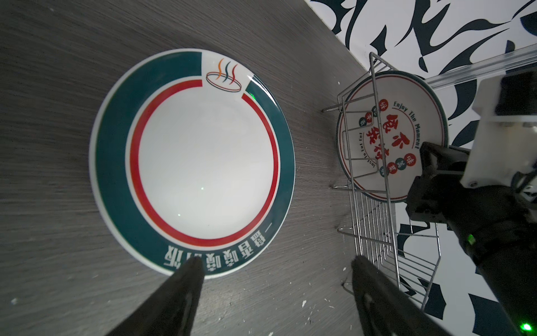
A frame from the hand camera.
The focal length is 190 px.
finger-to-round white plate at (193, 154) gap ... 140 mm
